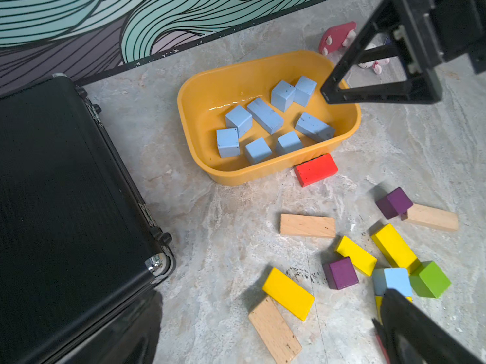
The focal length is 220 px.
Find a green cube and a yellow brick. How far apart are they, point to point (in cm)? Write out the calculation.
Green cube: at (430, 283), depth ≈ 26.8 cm
Yellow brick: at (280, 286), depth ≈ 26.8 cm
Difference in the image plane ≈ 18.4 cm
Depth difference = 26.8 - 26.8 = 0.0 cm
Total distance = √(difference in the image plane² + depth difference²) = √(18.4² + 0.0²) = 18.4 cm
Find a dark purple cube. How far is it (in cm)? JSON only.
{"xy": [341, 276], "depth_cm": 26.3}
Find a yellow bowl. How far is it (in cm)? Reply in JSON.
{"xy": [223, 88], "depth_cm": 35.3}
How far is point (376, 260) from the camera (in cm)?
29.0
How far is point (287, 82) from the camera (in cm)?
39.8
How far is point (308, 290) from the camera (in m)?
0.282
